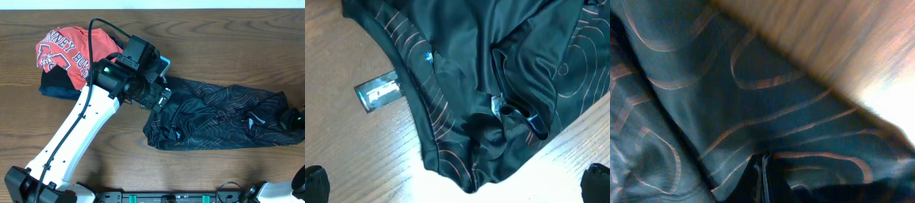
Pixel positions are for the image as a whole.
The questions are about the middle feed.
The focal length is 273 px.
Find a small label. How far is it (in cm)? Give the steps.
Pixel: (377, 93)
Edge pixels: (360, 100), (399, 83)
Size in pixels = sqrt((399 - 360)^2 + (100 - 83)^2) = 43 px
Real size ≈ 4.5 cm
Distance from the camera = focal length * real size / size in pixels = 273 * 4.5 / 43 = 28.6 cm
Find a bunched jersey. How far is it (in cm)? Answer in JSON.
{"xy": [504, 57], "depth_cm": 30.2}
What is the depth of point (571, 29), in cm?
31.7
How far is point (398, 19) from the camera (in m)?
0.274
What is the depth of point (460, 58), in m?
0.294
